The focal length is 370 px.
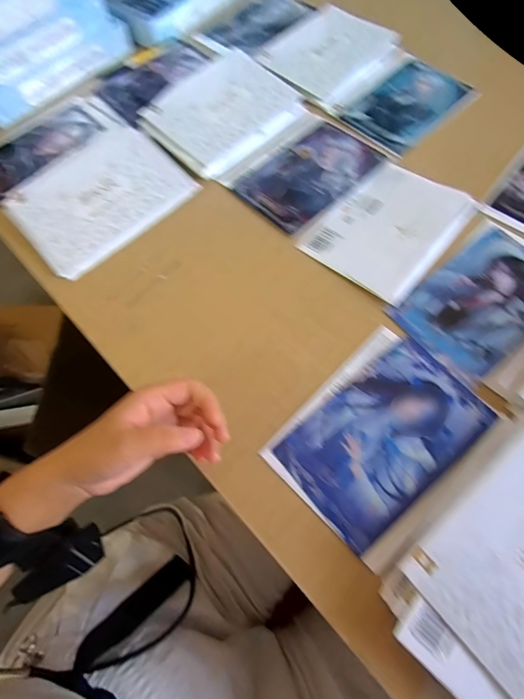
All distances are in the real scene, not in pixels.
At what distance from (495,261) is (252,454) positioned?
0.327m

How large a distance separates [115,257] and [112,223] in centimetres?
4.2

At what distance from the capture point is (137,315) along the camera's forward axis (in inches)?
15.25

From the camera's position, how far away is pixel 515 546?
0.267 metres

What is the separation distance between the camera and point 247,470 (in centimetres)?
32.4

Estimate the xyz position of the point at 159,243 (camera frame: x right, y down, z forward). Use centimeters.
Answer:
(-11.6, -12.0, 41.9)

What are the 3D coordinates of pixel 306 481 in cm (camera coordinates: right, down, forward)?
(3.8, 11.2, 31.4)

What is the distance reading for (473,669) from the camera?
0.243 meters

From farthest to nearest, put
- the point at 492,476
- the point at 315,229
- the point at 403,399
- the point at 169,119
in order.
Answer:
the point at 169,119 > the point at 315,229 > the point at 403,399 > the point at 492,476

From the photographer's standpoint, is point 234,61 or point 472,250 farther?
point 234,61

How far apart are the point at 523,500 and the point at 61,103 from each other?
728mm

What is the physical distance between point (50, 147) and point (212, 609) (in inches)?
23.94

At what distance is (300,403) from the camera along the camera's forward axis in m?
0.340

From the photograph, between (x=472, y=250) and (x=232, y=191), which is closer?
(x=472, y=250)

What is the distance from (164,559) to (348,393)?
288 millimetres

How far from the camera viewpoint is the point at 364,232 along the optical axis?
41.5 centimetres

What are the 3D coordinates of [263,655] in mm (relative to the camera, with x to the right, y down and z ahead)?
(2, 331, 400)

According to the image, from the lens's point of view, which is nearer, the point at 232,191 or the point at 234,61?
the point at 232,191

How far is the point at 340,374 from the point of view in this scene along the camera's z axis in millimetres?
349

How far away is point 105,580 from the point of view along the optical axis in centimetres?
41.1

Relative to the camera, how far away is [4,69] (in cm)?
48.9

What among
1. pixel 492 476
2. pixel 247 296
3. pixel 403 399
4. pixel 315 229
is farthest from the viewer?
pixel 315 229

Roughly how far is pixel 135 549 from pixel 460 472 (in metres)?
0.359
